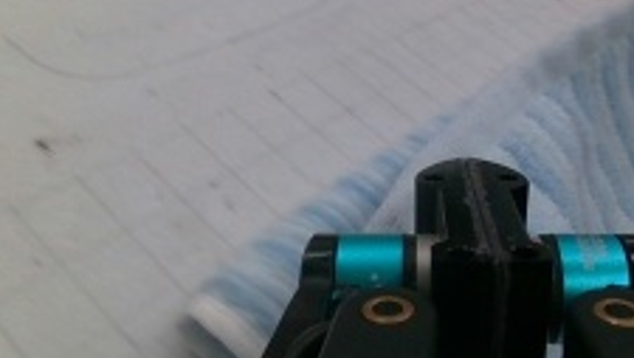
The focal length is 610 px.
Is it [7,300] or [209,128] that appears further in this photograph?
[209,128]

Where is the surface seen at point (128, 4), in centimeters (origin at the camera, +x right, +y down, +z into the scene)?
(-7.5, -7.1, 26.2)

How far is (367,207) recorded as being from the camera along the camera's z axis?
0.21 meters

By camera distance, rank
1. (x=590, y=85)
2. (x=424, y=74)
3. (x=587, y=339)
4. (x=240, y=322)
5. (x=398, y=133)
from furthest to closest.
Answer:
(x=424, y=74), (x=398, y=133), (x=590, y=85), (x=240, y=322), (x=587, y=339)

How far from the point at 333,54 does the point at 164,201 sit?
0.11 meters

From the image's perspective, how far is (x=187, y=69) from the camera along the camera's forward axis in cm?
24.2

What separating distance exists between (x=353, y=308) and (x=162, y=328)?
0.11m

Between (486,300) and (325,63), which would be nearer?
(486,300)

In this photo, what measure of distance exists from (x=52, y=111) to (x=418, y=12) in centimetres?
18.0

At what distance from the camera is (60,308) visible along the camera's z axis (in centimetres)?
16.8

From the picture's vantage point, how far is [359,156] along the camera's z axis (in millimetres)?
230

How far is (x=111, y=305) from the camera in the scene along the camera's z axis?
0.561 ft

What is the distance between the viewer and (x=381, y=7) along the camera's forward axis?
0.31 m

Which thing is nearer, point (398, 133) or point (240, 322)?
point (240, 322)

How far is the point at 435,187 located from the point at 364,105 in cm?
15.8

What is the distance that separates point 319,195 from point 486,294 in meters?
0.14

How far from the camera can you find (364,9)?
11.81 inches

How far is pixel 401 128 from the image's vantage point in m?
0.25

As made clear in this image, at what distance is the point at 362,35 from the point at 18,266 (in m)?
0.17

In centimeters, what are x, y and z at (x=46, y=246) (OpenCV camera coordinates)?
(-7.3, 1.9, 18.0)

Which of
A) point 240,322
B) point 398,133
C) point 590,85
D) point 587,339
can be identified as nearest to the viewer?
point 587,339

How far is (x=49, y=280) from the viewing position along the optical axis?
0.17 metres

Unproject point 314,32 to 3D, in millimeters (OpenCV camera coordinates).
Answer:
(0, -66, 278)
